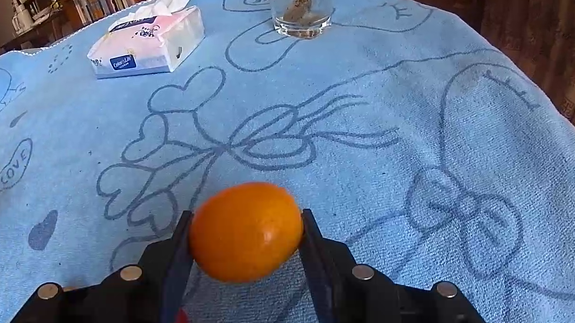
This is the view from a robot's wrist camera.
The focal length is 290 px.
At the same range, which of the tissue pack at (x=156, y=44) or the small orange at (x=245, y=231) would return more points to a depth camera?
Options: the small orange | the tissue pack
the tissue pack
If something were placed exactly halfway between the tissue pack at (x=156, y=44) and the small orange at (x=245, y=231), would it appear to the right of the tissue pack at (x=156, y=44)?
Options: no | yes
yes
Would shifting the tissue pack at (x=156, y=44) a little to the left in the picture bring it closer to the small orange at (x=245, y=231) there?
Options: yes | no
no
